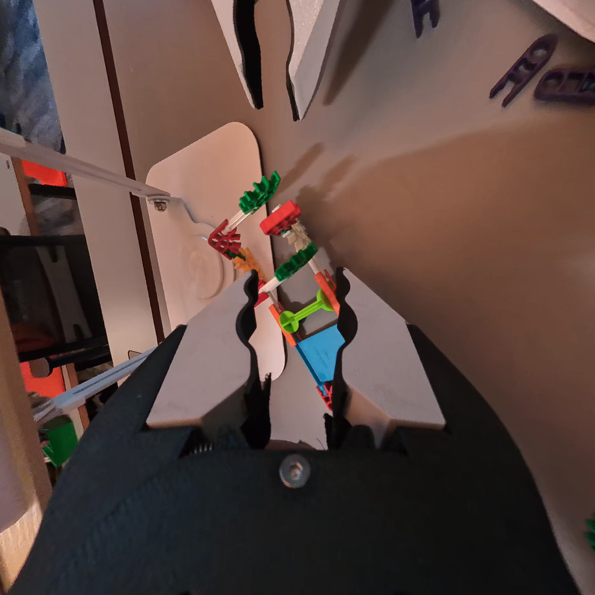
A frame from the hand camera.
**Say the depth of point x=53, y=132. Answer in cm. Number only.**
229.7

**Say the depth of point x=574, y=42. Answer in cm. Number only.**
10.6

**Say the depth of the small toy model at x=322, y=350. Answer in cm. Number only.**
19.4

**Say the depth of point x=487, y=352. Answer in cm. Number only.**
14.3

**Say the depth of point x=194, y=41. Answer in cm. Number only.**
21.1

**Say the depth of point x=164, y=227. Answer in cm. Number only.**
27.5

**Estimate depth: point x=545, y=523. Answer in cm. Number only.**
4.5

